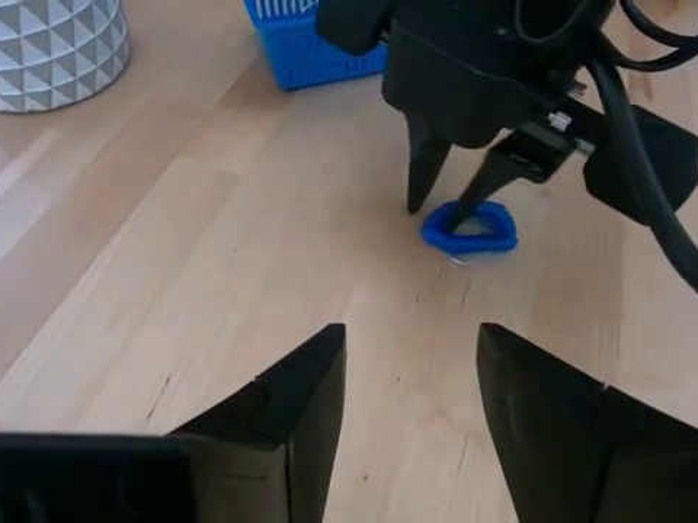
[request] How far is the surface at (50,172) from where the picture was taken, in m? A rough figure will do.
[reply] 0.30
[request] Where along the depth axis is the surface at (594,161), counting from the camera, in m? A rough figure will do.
[reply] 0.19
[request] From the viewpoint of this shot, is the surface at (364,218) under 0.2 m away?
[reply] nope
[request] Give me the difference in range between the surface at (121,31) and the surface at (5,263), the first being farther. [m] A rough figure will do.
[reply] 0.08
[request] Measured from the camera, is the surface at (338,148) farther than the surface at (691,369)?
[reply] yep
[request] need distance the surface at (121,31) to the surface at (691,369)
[m] A rough figure will do.
[reply] 0.42
